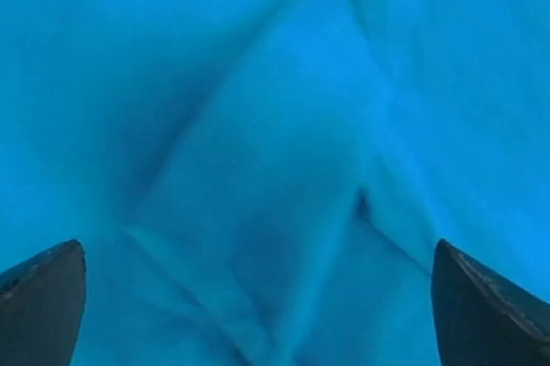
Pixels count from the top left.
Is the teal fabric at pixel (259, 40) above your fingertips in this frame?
Yes.
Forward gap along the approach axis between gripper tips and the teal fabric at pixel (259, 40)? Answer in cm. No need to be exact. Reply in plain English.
About 6 centimeters, forward only.
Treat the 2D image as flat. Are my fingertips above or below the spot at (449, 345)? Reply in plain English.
In the 2D image, the fingertips are above the spot at (449, 345).
